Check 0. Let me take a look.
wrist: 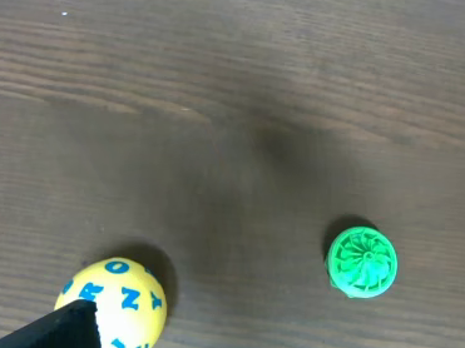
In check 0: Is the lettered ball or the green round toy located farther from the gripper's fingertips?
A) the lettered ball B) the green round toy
B) the green round toy
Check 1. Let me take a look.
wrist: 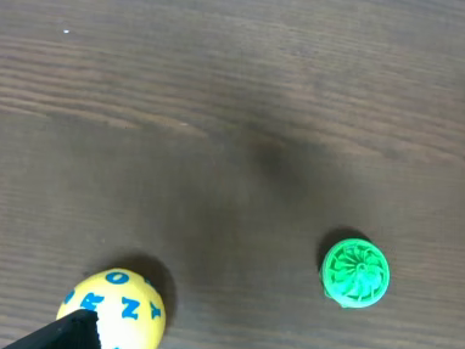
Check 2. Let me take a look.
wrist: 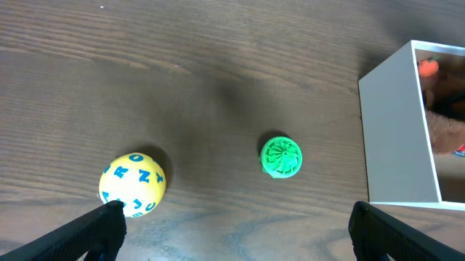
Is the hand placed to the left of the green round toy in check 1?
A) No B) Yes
B) Yes
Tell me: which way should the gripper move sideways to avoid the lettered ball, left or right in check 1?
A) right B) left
A) right
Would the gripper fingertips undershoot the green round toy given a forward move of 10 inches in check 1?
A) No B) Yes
A) No
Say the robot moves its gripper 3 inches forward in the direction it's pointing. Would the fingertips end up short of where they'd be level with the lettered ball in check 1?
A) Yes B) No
A) Yes
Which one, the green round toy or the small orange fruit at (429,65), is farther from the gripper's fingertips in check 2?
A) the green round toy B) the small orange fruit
B) the small orange fruit
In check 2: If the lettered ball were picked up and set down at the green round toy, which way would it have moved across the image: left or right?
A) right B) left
A) right
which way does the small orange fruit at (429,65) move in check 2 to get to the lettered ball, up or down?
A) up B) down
B) down
